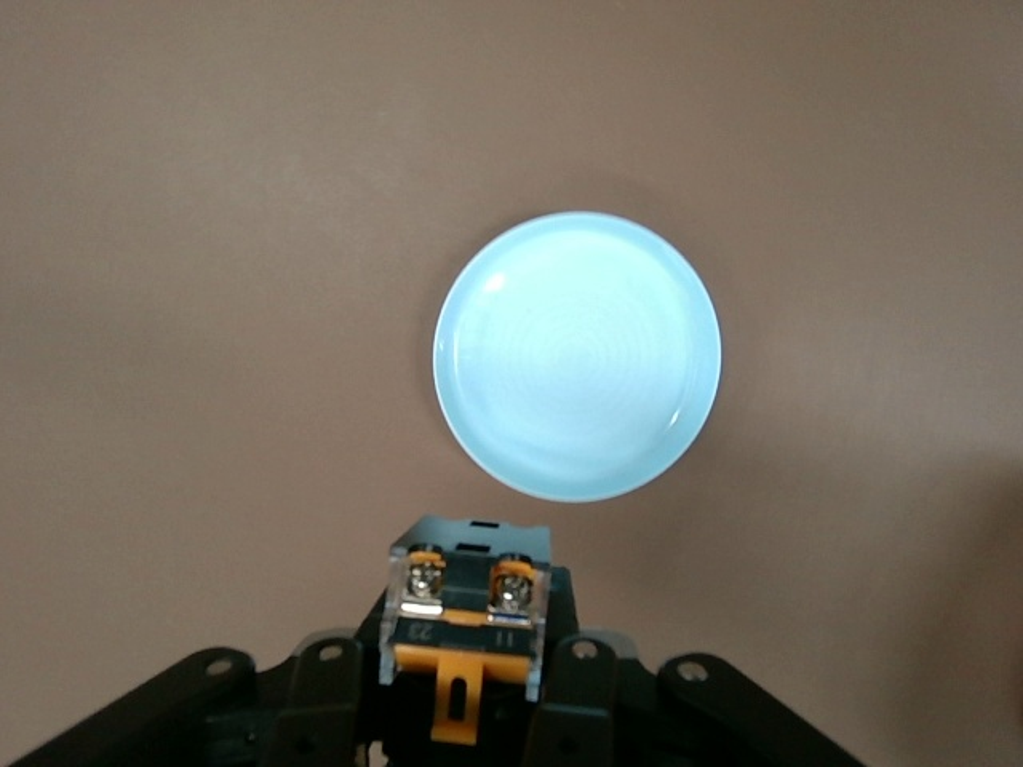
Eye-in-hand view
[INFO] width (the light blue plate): 0.187 metres
